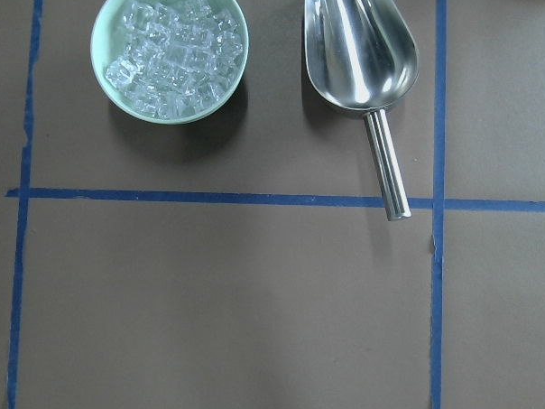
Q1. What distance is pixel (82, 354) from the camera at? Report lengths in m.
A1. Pixel (82, 354) appears at a camera distance of 0.397 meters.

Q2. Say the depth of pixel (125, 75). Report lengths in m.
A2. In this image, the depth of pixel (125, 75) is roughly 0.369 meters.

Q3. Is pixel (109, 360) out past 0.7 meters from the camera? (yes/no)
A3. no

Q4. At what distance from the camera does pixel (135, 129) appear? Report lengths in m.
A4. Judging by eye, pixel (135, 129) is 0.407 meters from the camera.

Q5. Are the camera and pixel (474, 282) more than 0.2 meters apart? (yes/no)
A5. yes

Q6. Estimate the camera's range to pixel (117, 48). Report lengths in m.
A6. Pixel (117, 48) sits 0.373 meters from the camera.

